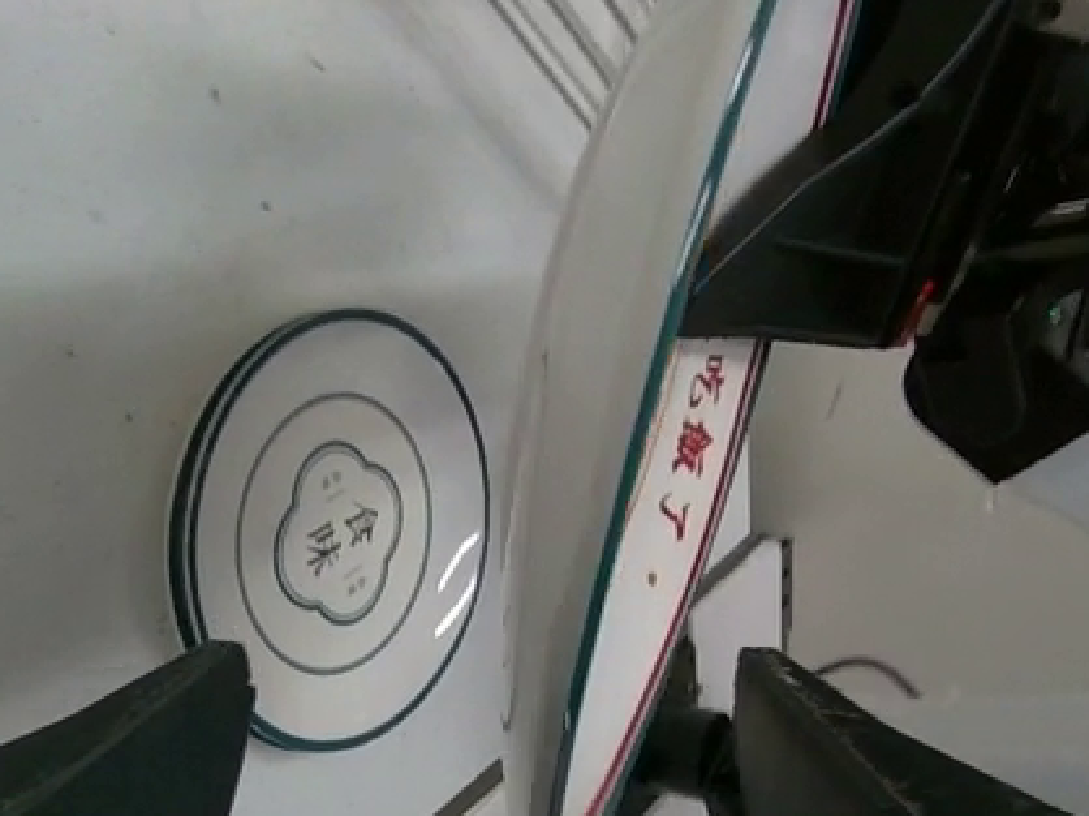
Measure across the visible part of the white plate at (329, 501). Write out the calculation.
Real span ≈ 18.3 cm
Edges: (329, 314), (329, 749)
Apparent span = 749 - 314 = 435 px
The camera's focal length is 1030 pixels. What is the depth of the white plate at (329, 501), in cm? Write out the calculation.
Distance from the camera = focal length * real span / apparent span = 1030 * 18.3 / 435 = 43.3 cm
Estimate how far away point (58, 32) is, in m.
0.313
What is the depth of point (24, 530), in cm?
32.1
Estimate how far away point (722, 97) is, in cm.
12.0
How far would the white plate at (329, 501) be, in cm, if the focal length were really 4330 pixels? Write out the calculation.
Distance from the camera = focal length * real span / apparent span = 4330 * 18.3 / 435 = 182.2 cm
